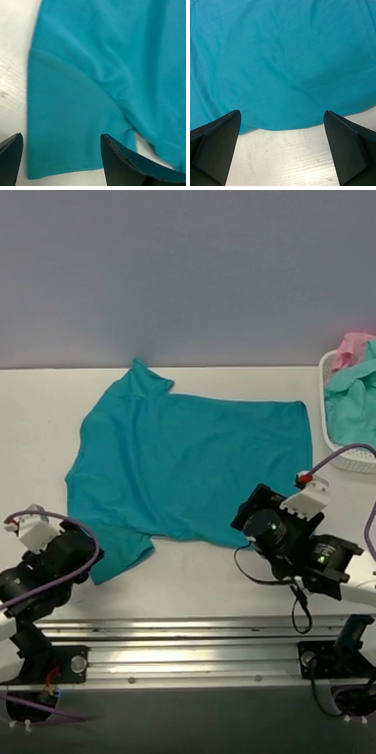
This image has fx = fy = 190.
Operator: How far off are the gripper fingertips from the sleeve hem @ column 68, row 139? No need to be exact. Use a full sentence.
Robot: The sleeve hem @ column 68, row 139 sits 7 centimetres from the gripper's fingertips.
